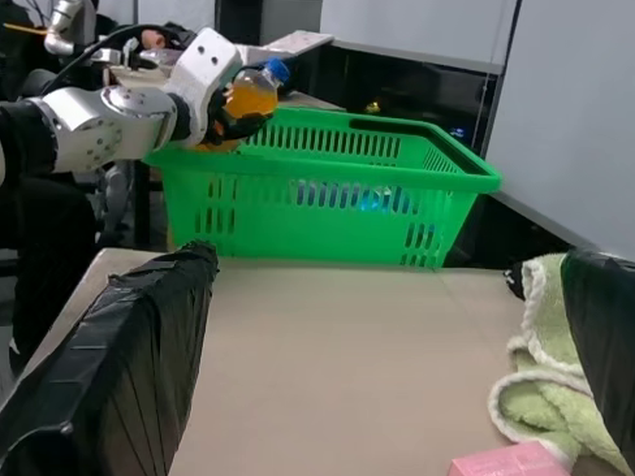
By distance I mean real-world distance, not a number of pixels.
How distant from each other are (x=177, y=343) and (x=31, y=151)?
13.86 inches

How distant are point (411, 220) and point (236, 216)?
0.20m

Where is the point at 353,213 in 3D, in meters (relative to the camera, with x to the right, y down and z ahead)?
(0.042, -0.028, 0.581)

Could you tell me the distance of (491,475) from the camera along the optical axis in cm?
26.3

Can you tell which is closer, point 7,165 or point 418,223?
point 7,165

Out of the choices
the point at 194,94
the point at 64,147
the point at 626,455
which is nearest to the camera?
the point at 626,455

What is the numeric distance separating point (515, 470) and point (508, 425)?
0.08m

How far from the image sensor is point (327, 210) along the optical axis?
57.7 cm

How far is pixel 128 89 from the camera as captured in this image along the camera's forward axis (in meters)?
0.45

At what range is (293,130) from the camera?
785mm

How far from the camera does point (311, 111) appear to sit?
30.60 inches

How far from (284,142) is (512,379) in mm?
535

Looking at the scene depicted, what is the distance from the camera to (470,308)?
1.735 ft

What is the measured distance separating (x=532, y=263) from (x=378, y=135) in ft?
1.45

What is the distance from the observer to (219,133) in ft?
1.78

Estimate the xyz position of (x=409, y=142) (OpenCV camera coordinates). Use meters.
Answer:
(0.146, -0.151, 0.793)

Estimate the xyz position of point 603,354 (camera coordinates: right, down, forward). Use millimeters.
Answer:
(48, 20, 83)

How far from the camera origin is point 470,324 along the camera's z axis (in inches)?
19.60

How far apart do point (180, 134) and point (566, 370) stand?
1.299 feet

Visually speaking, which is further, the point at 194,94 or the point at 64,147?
the point at 194,94

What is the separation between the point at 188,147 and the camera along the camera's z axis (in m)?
0.53

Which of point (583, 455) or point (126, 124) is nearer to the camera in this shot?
point (583, 455)

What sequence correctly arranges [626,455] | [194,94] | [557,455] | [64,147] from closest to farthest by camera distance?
[626,455] < [557,455] < [64,147] < [194,94]
